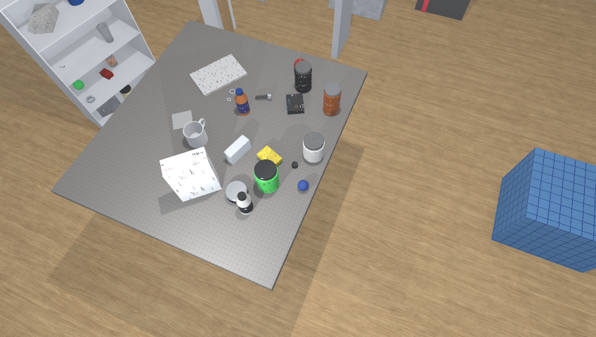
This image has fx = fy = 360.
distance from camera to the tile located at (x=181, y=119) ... 1.5 m
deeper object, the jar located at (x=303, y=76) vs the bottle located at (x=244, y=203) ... The jar
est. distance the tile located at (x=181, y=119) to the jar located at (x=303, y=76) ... 0.5 m
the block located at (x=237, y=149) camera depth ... 1.4 m
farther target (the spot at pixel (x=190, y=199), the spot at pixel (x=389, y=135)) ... The spot at pixel (x=389, y=135)
